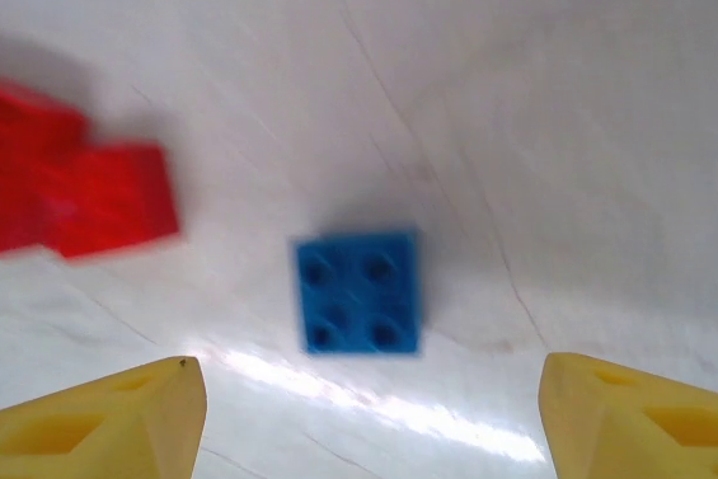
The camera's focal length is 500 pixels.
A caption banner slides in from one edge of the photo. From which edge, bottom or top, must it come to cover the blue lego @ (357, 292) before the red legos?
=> bottom
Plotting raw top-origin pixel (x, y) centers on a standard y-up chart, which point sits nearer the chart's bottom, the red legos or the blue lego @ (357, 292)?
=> the red legos
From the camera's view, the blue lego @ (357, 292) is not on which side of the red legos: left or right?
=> left
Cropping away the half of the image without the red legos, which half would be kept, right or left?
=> left
